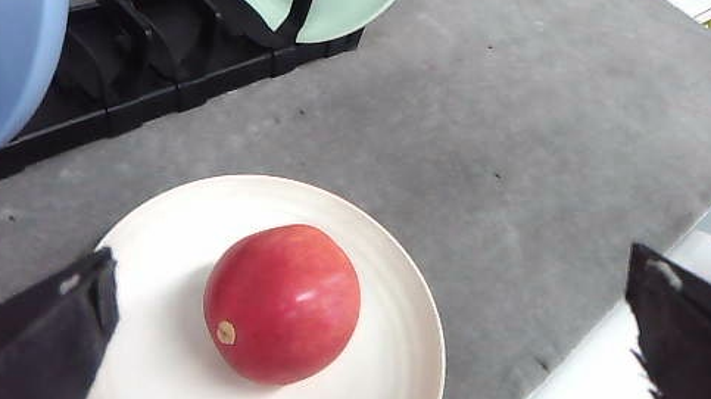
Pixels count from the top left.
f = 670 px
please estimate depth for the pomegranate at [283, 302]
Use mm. 315
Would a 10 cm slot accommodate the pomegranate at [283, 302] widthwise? yes
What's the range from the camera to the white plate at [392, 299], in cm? 41.6
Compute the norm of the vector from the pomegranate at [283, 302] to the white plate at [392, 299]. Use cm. 11.8
